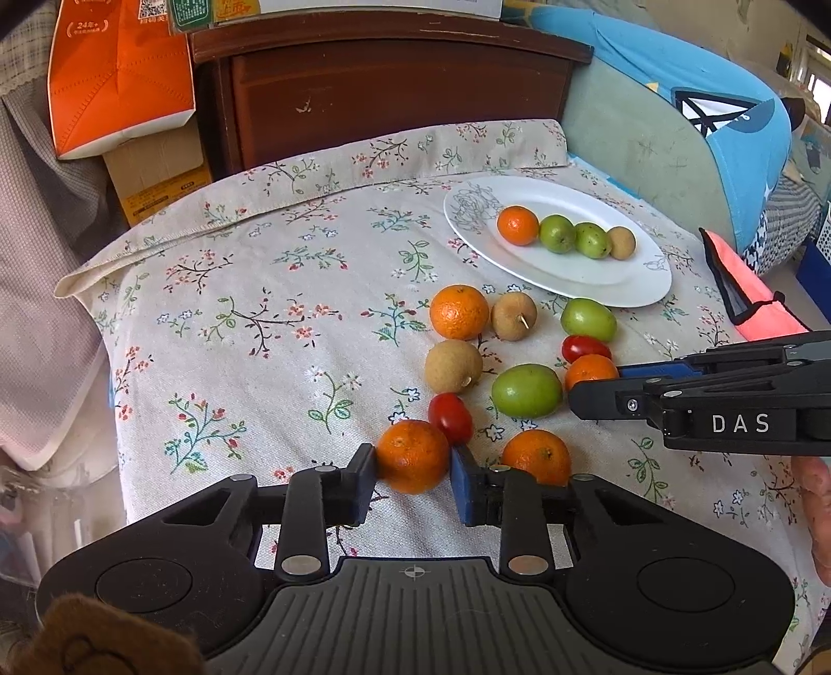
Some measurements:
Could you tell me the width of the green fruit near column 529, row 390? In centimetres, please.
About 3 cm.
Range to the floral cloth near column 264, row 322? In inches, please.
About 9 in.
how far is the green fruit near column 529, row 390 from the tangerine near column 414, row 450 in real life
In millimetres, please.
About 67 mm.
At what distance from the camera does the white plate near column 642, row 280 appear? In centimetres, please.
About 27 cm.
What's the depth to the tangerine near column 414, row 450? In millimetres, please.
About 141 mm.
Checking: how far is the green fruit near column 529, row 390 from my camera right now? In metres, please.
About 0.18 m.
